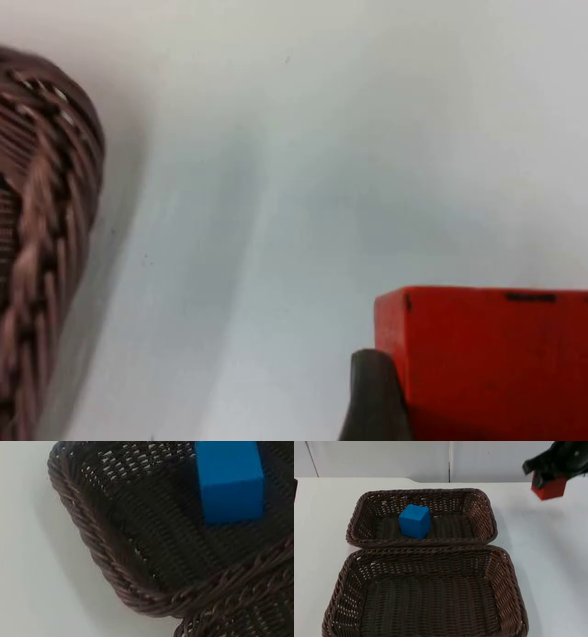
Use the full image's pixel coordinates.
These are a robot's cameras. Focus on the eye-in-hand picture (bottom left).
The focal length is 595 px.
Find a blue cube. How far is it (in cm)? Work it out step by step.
Position in the image: (230, 479)
Edge pixels: (199, 483), (263, 474)
Apparent span = √((263 − 199)² + (483 − 474)²) = 65 px
Actual span ≈ 5.0 cm
Distance = focal length × actual span / apparent span = 595 × 5.0 / 65 = 45.8 cm
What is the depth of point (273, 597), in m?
0.421
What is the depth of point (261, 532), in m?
0.495
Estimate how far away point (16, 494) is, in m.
0.548
